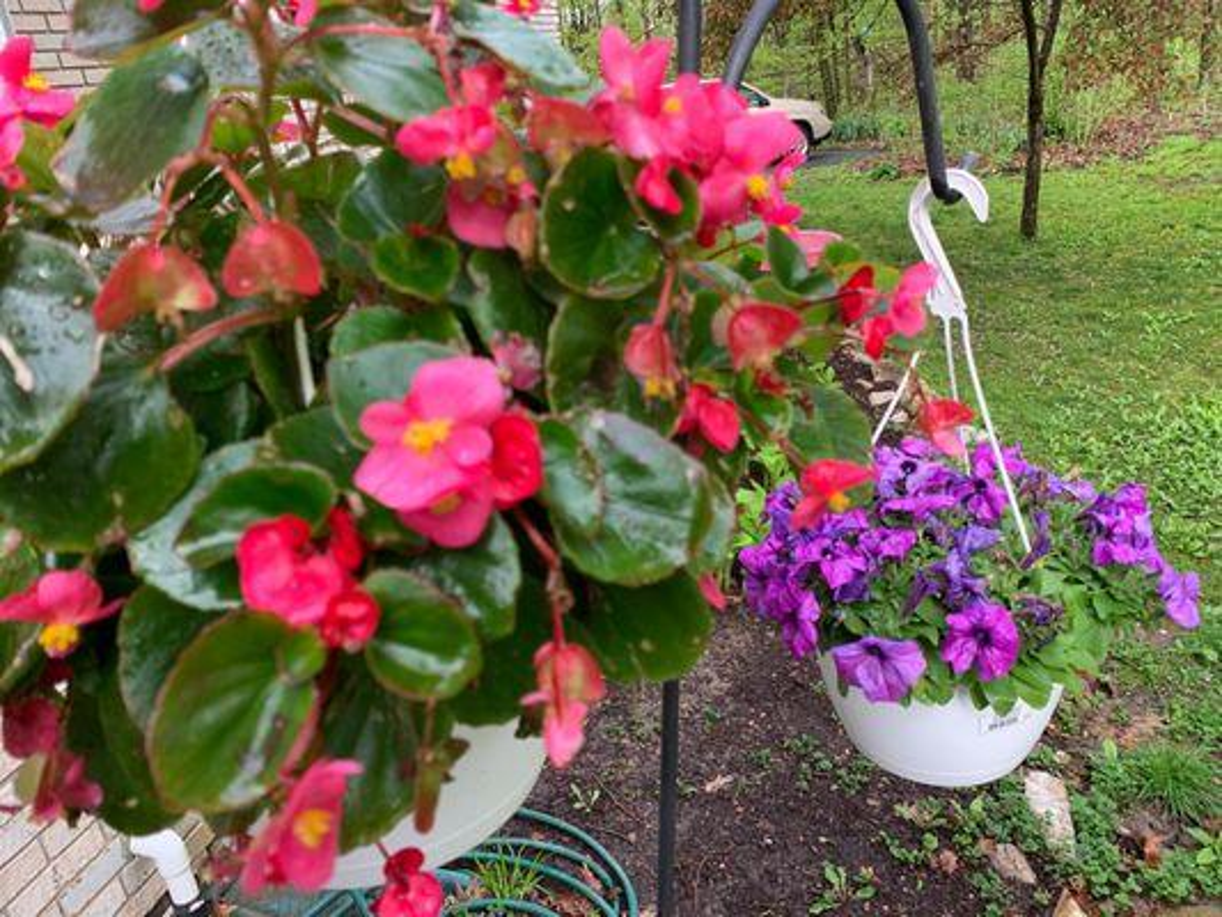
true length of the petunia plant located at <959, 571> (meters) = 0.5
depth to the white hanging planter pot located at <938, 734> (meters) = 1.6
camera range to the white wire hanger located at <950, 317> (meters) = 1.5
